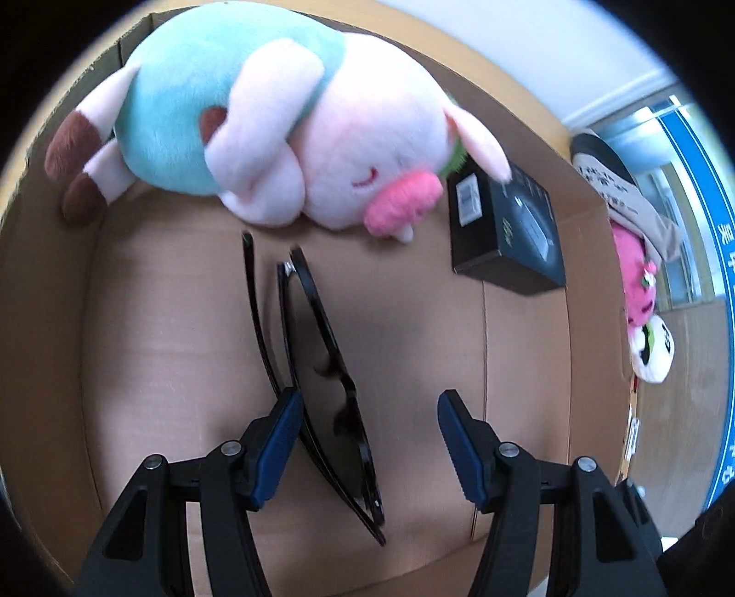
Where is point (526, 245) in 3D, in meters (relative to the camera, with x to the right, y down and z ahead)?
(0.109, -0.050, 0.171)

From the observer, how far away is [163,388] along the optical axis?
10.5 centimetres

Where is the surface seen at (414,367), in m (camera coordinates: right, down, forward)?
(0.027, 0.030, 0.169)

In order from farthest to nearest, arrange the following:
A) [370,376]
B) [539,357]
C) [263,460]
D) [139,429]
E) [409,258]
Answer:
[539,357] > [409,258] > [370,376] > [139,429] > [263,460]

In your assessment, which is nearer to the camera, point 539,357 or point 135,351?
point 135,351

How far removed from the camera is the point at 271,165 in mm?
87

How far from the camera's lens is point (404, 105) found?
0.08m

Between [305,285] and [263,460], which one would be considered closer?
[263,460]

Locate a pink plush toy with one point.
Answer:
(636,280)

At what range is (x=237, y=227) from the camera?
13.2cm

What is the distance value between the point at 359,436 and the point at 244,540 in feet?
0.35

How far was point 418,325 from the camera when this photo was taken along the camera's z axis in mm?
175

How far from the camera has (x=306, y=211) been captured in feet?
0.41

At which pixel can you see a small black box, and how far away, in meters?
(505, 234), 0.160 meters

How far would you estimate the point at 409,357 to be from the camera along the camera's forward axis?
0.17 meters

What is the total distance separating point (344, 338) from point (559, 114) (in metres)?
0.94

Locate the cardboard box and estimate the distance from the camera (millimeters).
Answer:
[528, 368], 224 millimeters

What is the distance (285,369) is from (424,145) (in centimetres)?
12.0

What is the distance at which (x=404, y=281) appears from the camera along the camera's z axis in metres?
0.17

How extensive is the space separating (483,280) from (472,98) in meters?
0.14
